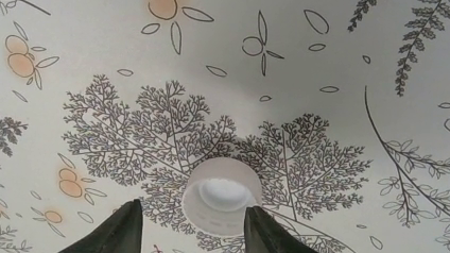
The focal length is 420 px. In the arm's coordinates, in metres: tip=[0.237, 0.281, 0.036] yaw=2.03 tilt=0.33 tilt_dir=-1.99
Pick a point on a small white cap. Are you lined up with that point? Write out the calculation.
Small white cap: pixel (222, 186)
Going straight down, the gripper lands at: (202, 182)
Offset right in the picture ~ 0.007 m
Offset up in the picture ~ -0.004 m
Picture right, in the arm's axes = (cos(yaw), sin(yaw)) = (cos(2.03), sin(2.03)) = (-0.443, 0.896)
Picture up, in the arm's axes = (-sin(yaw), cos(yaw)) = (-0.896, -0.443)
Move = offset right * picture right + offset up * picture up = 0.007 * (-0.443, 0.896) + (-0.004) * (-0.896, -0.443) = (0.000, 0.008) m
New position = tip + move = (0.237, 0.281) + (0.000, 0.008) = (0.237, 0.289) m
Distance to move = sqrt(0.000**2 + 0.008**2) = 0.008 m
Lined up (within 0.02 m)? 0.008 < 0.02, so yes
